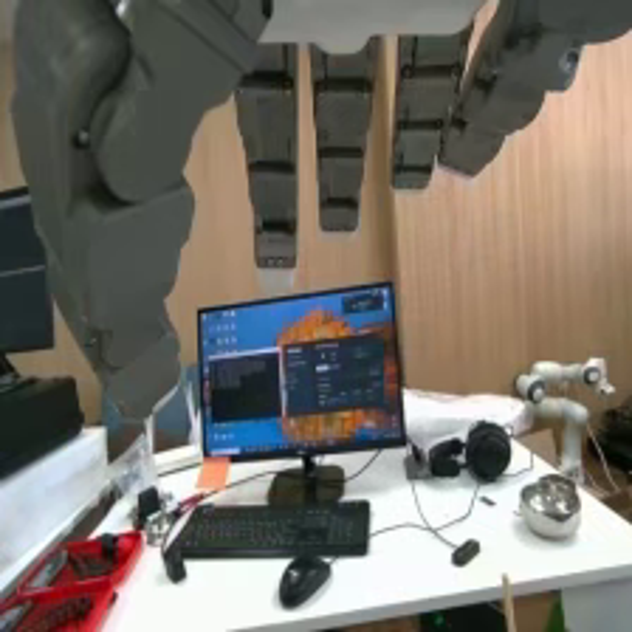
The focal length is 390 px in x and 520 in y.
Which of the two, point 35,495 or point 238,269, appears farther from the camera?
point 238,269

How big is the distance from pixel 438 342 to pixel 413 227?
59.2 cm

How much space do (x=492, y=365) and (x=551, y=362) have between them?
1.420 ft

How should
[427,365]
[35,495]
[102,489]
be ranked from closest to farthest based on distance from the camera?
[35,495], [102,489], [427,365]

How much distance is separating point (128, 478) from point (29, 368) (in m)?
2.140

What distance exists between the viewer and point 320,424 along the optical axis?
3.345 ft

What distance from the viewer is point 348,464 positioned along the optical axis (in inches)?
45.14

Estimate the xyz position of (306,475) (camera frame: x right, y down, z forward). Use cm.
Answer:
(-4.0, 34.0, 108.4)

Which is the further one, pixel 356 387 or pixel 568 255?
pixel 568 255

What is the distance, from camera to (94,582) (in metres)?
0.750

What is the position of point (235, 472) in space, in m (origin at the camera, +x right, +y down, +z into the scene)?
(-0.264, 0.371, 1.202)

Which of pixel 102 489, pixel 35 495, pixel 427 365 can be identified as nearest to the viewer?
pixel 35 495

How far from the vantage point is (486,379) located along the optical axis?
2567mm

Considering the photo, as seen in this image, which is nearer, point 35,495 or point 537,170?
point 35,495

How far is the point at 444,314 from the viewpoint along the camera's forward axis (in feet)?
8.280

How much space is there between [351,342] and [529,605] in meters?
1.313

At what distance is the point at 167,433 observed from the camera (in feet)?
7.876

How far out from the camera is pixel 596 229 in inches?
102.83

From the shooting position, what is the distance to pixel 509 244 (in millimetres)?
2548

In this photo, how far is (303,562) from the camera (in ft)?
2.365

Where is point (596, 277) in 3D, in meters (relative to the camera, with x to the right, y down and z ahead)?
(1.895, -0.190, 2.628)

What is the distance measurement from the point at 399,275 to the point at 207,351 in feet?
5.485

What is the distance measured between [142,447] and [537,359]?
8.152 feet
